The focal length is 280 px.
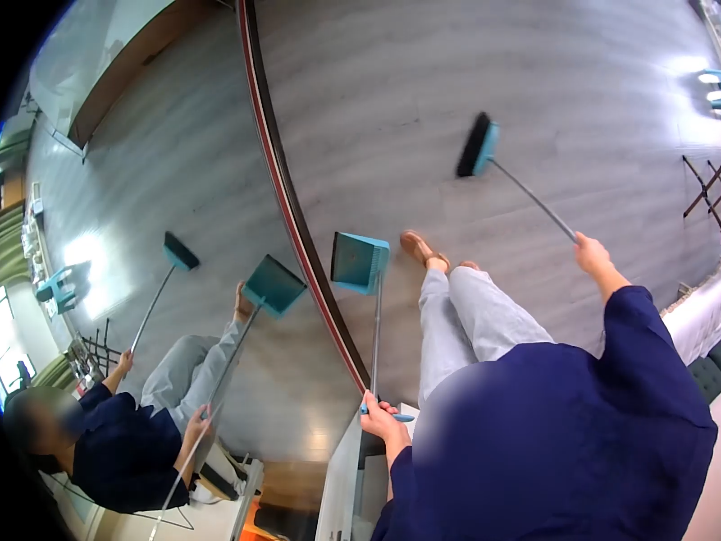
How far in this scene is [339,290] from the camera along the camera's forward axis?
125.9 centimetres

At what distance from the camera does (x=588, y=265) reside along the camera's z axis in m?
0.441

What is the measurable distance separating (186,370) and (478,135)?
1544 millimetres

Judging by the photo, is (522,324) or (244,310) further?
(244,310)

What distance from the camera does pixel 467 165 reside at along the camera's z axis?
1.015 m

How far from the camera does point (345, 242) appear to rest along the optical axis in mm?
1096

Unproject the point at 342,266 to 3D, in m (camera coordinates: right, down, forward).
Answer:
(-0.073, -0.015, 1.142)

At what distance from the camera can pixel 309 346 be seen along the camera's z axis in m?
1.520

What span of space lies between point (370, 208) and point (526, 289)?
2.769 feet

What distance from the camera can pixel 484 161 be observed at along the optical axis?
97.5 centimetres

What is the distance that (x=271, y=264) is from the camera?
118.6cm

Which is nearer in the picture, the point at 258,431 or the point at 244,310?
the point at 244,310

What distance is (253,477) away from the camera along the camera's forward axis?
173.2 cm

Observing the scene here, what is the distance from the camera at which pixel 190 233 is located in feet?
4.230

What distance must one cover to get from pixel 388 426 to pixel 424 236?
85.0 cm

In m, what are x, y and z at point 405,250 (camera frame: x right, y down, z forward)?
(0.192, -0.083, 1.170)

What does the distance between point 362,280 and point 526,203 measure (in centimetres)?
79.7

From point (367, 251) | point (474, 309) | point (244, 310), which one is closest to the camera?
point (474, 309)

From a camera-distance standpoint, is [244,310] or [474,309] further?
[244,310]

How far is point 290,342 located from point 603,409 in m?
1.480

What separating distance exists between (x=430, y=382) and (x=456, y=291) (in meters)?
0.244

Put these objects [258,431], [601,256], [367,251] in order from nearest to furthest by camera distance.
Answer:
[601,256]
[367,251]
[258,431]

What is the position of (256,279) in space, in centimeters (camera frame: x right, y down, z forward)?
(-47.2, 4.0, 118.8)
